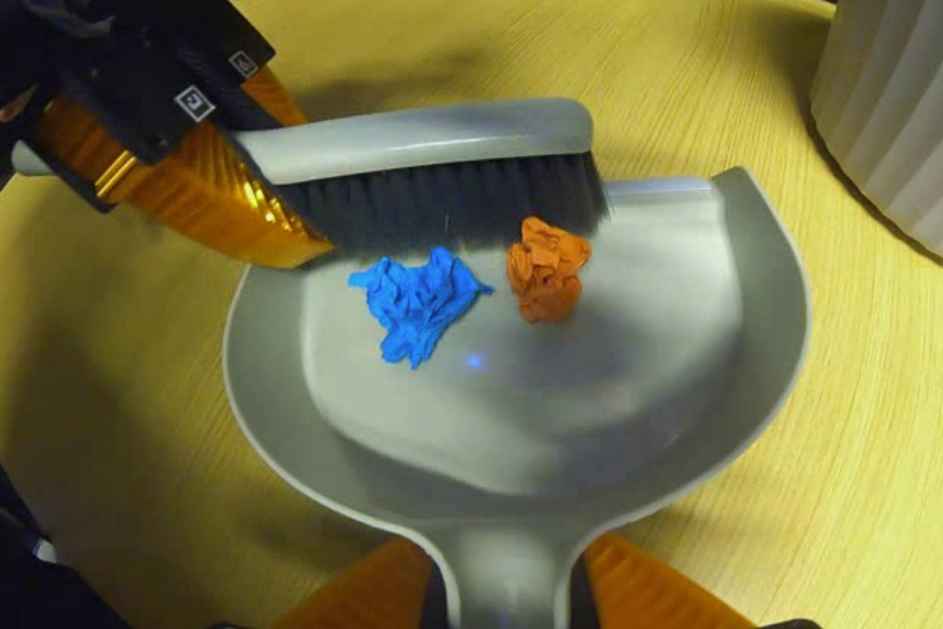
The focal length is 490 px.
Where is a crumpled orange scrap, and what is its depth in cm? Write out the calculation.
Position in the image: (548, 265)
Endpoints: (507, 261), (582, 286)
Span in the image = √((582 − 507)² + (286 − 261)²) = 79 px
Actual span ≈ 2.8 cm
Depth = focal length × actual span ÷ span in the image = 490 × 2.8 ÷ 79 = 17.4 cm
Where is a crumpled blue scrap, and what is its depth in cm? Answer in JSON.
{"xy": [420, 302], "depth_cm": 17.4}
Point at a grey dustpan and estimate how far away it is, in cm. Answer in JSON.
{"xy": [579, 396], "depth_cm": 15.9}
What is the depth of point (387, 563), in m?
0.11
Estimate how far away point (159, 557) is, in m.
0.16
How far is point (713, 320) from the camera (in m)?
0.16
